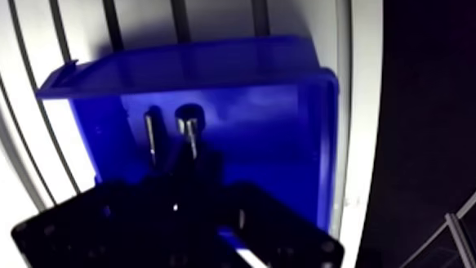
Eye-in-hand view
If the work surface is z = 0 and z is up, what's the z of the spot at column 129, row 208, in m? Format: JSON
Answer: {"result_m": 0.118}
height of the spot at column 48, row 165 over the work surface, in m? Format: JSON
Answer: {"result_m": 0.000}
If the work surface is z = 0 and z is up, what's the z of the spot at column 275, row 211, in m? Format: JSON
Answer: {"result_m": 0.104}
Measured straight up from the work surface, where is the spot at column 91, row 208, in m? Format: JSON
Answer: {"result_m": 0.114}
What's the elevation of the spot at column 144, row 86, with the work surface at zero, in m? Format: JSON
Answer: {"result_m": 0.076}
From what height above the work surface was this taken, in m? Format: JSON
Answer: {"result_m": 0.188}
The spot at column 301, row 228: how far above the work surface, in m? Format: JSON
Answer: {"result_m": 0.114}
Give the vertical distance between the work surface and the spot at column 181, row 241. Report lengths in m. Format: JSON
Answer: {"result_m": 0.131}
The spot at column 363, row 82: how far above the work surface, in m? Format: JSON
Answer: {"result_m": 0.000}
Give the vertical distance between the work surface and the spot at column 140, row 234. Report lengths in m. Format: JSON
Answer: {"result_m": 0.130}
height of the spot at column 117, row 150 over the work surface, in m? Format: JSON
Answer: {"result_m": 0.018}
